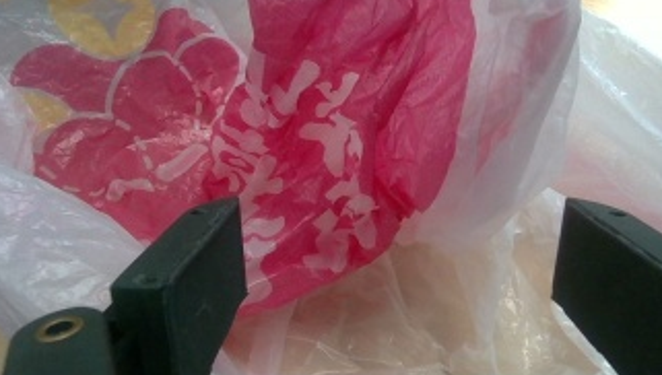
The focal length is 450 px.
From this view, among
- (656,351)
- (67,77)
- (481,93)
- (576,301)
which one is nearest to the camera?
(656,351)

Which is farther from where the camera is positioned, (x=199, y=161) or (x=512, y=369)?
(x=199, y=161)

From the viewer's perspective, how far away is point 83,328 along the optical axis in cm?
6.2

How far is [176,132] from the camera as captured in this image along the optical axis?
0.743ft

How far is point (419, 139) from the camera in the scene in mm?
121

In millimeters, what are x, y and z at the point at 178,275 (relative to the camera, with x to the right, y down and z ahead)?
(-23, 13, 69)

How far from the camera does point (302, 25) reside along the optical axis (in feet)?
0.377

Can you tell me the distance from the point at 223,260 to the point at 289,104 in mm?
65

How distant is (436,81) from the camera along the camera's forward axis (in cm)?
11.7

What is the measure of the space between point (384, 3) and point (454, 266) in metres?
0.105

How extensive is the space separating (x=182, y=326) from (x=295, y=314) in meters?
0.112

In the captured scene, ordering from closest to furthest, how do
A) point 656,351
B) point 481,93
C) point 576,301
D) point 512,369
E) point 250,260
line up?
point 656,351
point 576,301
point 481,93
point 250,260
point 512,369

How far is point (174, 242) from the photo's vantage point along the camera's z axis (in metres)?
0.080

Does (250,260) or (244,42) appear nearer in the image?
(250,260)

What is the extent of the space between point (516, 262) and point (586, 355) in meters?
0.044

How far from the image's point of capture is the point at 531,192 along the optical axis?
13.0 cm

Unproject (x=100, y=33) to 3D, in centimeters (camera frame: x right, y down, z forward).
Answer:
(-9.7, -6.5, 19.7)

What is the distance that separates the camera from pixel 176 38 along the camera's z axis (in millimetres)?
210

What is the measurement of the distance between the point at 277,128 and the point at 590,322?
0.109 meters

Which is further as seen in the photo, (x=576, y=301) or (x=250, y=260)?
(x=250, y=260)

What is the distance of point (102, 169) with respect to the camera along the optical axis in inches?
7.95

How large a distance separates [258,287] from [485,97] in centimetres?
8.8

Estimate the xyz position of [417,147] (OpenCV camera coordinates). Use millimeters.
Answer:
(24, -11, 122)
